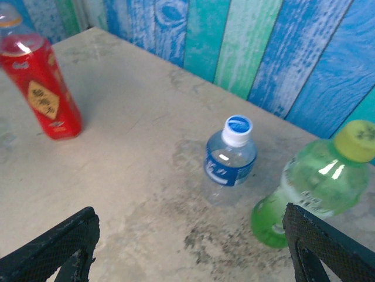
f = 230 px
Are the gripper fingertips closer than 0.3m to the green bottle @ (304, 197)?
yep

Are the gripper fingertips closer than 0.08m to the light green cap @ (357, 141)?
nope

